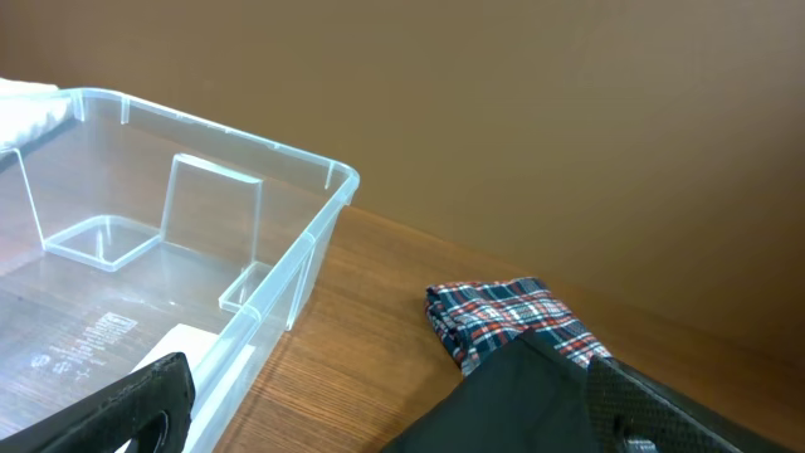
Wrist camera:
The approach-axis offset between the TCP and the plaid garment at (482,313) is 26.1 cm.
The separation between the fingertips and the container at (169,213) measures 39.9 cm.
Relative to my fingers, the plaid garment is on my right.
